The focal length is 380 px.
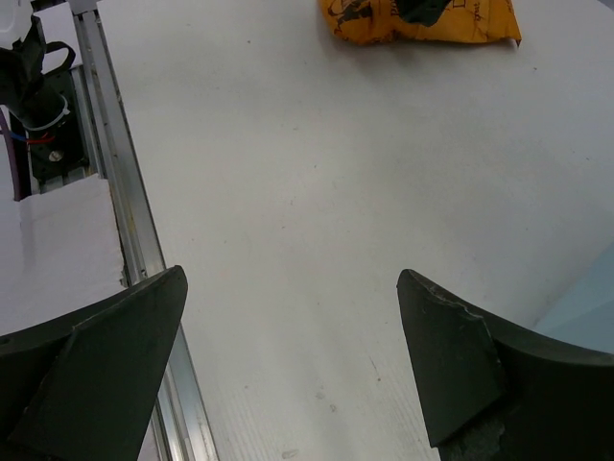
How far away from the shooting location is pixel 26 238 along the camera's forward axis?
1.459ft

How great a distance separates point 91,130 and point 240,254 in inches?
11.91

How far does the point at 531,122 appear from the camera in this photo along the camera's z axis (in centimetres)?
45.6

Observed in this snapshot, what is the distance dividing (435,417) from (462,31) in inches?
21.45

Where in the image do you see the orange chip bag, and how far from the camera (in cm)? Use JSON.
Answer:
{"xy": [422, 24], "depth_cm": 44.9}

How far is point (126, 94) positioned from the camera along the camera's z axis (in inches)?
21.43

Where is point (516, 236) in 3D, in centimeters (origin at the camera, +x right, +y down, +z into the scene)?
(21.8, 0.1, 38.8)

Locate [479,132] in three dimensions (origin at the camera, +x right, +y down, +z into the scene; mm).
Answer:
(210, -127, 456)

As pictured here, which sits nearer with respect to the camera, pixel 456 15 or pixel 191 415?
pixel 191 415

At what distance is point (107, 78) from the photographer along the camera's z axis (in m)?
0.571

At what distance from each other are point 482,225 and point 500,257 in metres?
0.040

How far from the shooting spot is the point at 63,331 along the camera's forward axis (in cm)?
8.2

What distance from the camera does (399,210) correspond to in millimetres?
415

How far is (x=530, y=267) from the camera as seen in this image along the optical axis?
1.219 ft

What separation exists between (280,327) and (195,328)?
0.086 meters

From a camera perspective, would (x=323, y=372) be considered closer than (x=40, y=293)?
Yes

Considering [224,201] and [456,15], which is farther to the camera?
[456,15]

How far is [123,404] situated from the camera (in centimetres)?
10.0
